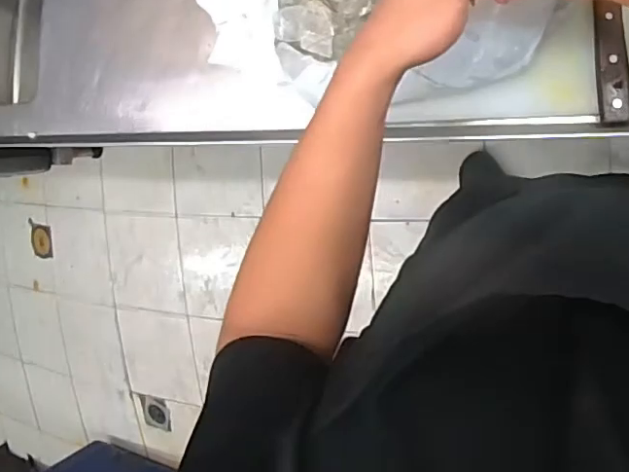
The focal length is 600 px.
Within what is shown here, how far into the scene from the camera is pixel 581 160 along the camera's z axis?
1219 mm

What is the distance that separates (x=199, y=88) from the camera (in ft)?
2.205

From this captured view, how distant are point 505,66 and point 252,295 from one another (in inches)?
11.77

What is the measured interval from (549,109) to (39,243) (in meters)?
1.955

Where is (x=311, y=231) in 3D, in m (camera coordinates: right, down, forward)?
(-0.002, -0.003, 0.397)

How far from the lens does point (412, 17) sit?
0.354m

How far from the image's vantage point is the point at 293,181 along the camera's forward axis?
0.407 m

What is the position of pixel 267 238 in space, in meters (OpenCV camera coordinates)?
(-0.033, 0.002, 0.416)

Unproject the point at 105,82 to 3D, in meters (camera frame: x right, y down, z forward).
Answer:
(-0.285, -0.180, 0.737)

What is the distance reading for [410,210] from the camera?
4.719ft

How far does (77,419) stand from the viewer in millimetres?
2139

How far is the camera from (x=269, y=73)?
59.7 centimetres

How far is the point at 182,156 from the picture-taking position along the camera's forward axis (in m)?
1.734

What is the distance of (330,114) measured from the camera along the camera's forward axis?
15.46 inches
